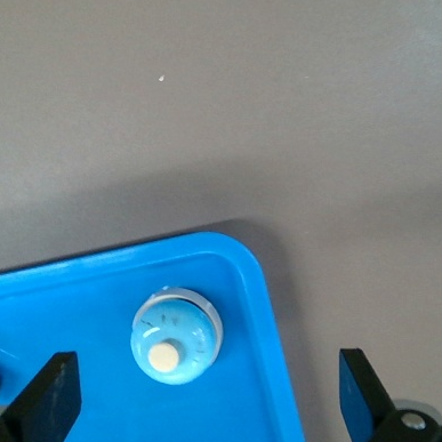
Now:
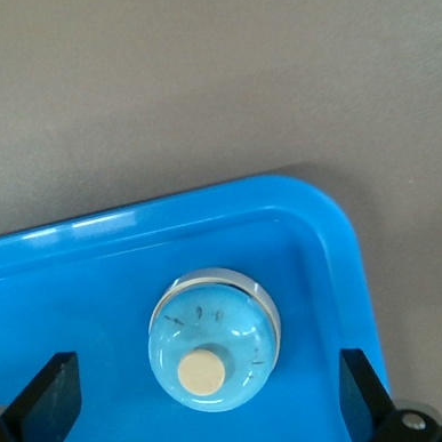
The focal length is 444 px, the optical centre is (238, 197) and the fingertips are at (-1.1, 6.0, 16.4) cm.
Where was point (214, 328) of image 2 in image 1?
[172, 329]
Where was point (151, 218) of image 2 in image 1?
[133, 257]
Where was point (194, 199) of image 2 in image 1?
[160, 246]
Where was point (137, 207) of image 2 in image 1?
[124, 249]
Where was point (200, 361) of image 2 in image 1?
[162, 350]
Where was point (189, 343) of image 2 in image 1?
[156, 338]
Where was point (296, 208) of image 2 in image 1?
[224, 254]
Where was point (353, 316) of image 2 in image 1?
[262, 323]
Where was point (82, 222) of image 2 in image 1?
[87, 258]
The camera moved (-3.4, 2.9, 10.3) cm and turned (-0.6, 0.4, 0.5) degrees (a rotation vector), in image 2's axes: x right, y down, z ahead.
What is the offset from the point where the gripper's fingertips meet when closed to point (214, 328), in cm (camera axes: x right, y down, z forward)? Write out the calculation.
In image 1: (172, 329)
Lens distortion: small
Corrected for the turn = (172, 329) rotated by (0.6, -0.4, -0.5) degrees = (170, 325)
Parallax in x = 170 - 214 = -44 px
Pixels from centre = 170 - 238 = -68 px
Depth = (focal length * move right - pixels from centre * move ahead) / parallax = (444 * (-3.4) - (-68) * 10.3) / (-44) = (-1509.6 - (-700.4)) / (-44) = -809.2 / (-44) = 18.4 cm
Right of the camera = (x - centre x) * depth / focal length = (214 - 238) * 18.4 / 444 = -1.0 cm
Down from the camera = (y - centre y) * depth / focal length = (328 - 197) * 18.4 / 444 = 5.4 cm
From the fingertips = (right, down, depth) - fingertips = (-1.0, 5.4, 18.4) - (-1.1, 6.0, 16.4) = (0.1, -0.6, 2.0) cm
Is that point where the fingertips would close? no
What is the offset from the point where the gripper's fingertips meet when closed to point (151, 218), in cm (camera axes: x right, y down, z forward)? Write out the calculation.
In image 1: (133, 257)
Lens distortion: small, but the shift is too small to rely on once the turn is undone
Depth by eye ≈ 18.7 cm
Right of the camera = (x - centre x) * depth / focal length = (151 - 238) * 18.7 / 444 = -3.7 cm
Down from the camera = (y - centre y) * depth / focal length = (218 - 197) * 18.7 / 444 = 0.9 cm
From the fingertips = (right, down, depth) - fingertips = (-3.7, 0.9, 18.7) - (-1.1, 6.0, 16.4) = (-2.6, -5.1, 2.3) cm
Is that point where the fingertips would close? no
